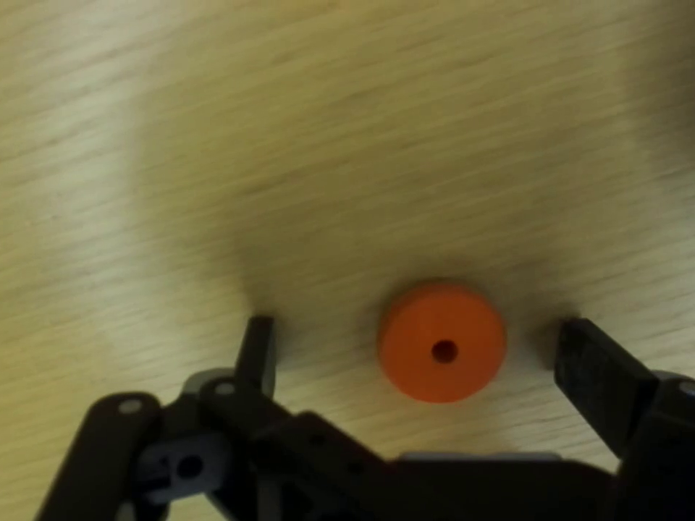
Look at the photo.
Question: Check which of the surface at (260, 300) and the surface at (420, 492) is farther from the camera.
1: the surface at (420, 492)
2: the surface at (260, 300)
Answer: 2

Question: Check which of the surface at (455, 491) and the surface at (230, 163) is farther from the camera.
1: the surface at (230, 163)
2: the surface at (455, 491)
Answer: 1

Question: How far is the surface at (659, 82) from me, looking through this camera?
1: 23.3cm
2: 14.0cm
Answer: 2

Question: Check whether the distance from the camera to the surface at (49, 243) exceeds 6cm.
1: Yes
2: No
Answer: 1

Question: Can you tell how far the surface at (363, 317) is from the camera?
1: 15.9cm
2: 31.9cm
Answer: 1

